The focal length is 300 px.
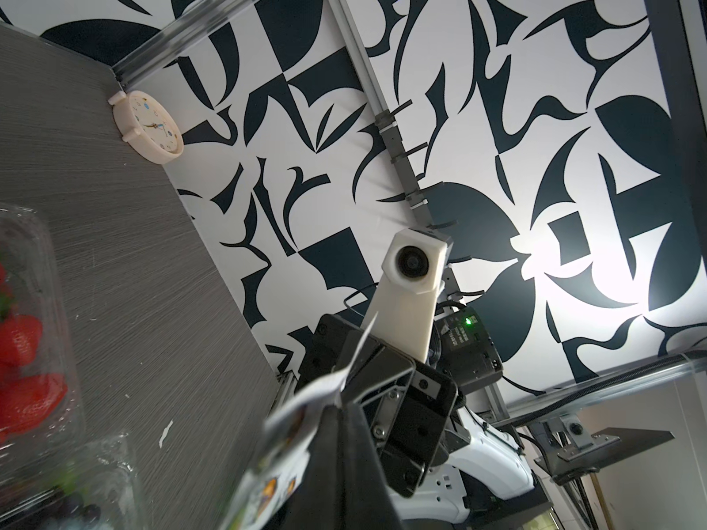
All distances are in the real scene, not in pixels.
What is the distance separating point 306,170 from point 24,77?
0.441 metres

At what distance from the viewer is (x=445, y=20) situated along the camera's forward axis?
54.9cm

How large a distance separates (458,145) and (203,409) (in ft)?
2.110

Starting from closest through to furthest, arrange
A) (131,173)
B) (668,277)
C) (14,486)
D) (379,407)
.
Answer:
(379,407), (14,486), (131,173), (668,277)

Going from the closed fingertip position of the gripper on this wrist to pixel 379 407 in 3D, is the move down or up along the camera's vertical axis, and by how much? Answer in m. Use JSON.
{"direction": "down", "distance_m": 0.029}

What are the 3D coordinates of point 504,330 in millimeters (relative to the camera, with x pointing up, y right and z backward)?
(-136, 337, -693)

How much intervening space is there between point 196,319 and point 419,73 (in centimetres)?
60.5

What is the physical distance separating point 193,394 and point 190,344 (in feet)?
0.246

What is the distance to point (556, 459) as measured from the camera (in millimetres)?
640

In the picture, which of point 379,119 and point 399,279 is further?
point 379,119

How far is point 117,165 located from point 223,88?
267mm

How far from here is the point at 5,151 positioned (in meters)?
0.320

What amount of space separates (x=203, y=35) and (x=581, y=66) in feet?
2.405

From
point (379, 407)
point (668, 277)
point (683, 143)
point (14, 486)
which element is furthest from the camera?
point (668, 277)

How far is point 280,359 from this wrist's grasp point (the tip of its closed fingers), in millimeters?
716

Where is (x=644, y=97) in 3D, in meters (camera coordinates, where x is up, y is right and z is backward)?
(0.286, 0.528, -0.560)

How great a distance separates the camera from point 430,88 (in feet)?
1.904

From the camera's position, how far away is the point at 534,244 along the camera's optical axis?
0.641 metres

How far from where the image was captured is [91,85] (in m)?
0.475

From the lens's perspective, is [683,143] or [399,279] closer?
[399,279]

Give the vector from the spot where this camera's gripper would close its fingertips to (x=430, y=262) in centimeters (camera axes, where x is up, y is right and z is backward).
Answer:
(4.9, 5.1, -8.3)

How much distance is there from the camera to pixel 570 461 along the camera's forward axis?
0.614 m

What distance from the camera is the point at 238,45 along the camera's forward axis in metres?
0.583

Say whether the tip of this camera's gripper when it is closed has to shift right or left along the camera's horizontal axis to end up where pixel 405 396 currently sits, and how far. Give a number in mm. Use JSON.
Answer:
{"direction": "right", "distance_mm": 38}

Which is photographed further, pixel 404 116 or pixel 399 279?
pixel 404 116

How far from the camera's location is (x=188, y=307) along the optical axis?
50.8cm

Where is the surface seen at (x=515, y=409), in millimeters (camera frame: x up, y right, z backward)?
(-316, 376, -729)
